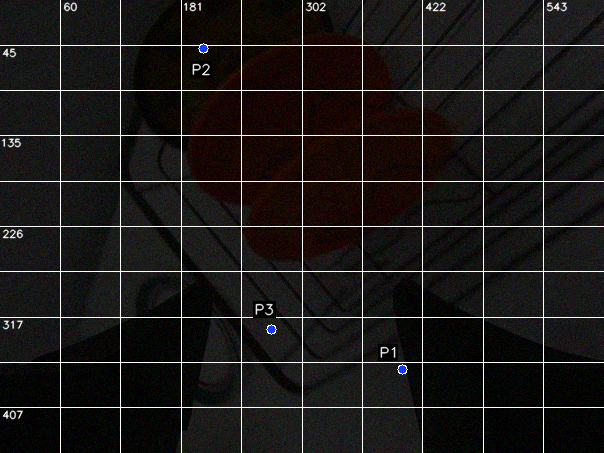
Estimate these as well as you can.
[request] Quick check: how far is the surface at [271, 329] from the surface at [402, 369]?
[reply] 160mm
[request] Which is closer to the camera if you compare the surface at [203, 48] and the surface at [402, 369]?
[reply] The surface at [203, 48]
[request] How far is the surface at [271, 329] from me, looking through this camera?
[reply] 440mm
